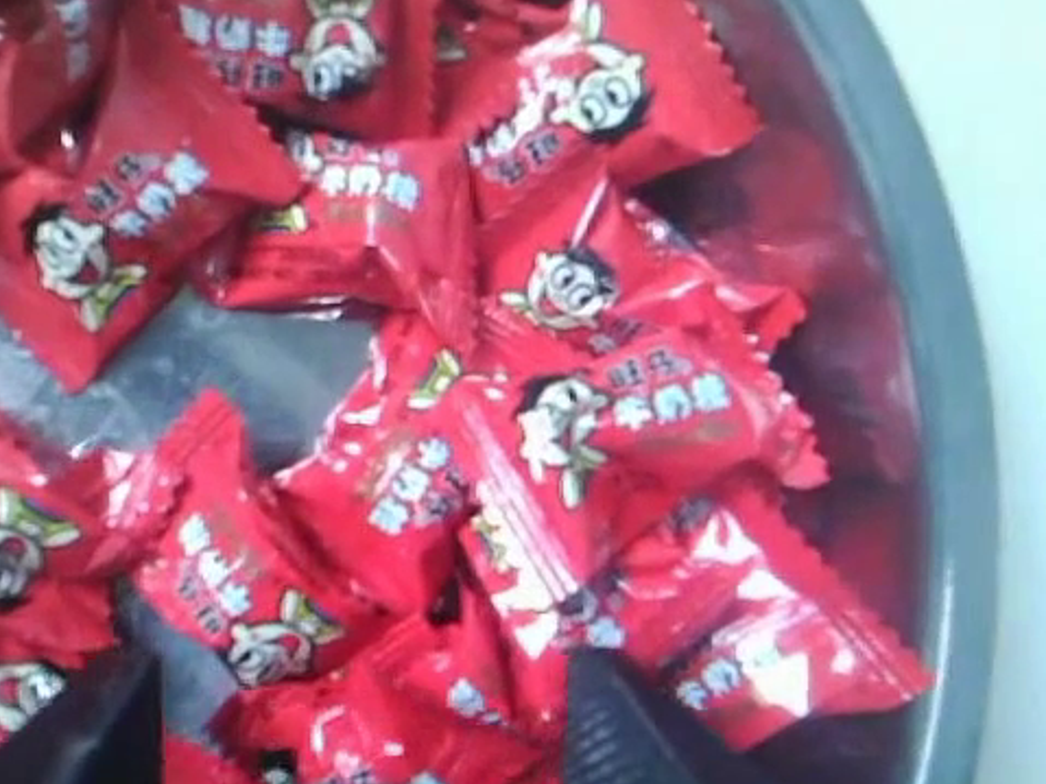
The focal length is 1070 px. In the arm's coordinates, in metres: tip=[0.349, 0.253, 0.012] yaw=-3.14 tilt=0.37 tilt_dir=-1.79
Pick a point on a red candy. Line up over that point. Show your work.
Red candy: at (232, 573)
Spot straight below the gripper: (357, 697)
Gap right in the image ≈ -0.016 m
Gap up in the image ≈ 0.015 m
Image right, in the arm's axes = (cos(yaw), sin(yaw)) = (cos(-3.14), sin(-3.14)) = (-1.000, -0.002)
Image up, in the arm's axes = (-sin(yaw), cos(yaw)) = (0.002, -1.000)
Move = gap right × image right + gap up × image up = -0.016 × (-1.000, -0.002) + 0.015 × (0.002, -1.000) = (0.016, -0.015) m
Target = tip + move = (0.349, 0.253) + (0.016, -0.015) = (0.365, 0.238) m
Distance to move = √(0.016² + (-0.015)²) = 0.022 m
Lined up before the move (within 0.02 m)? 0.022 ≥ 0.02, so no
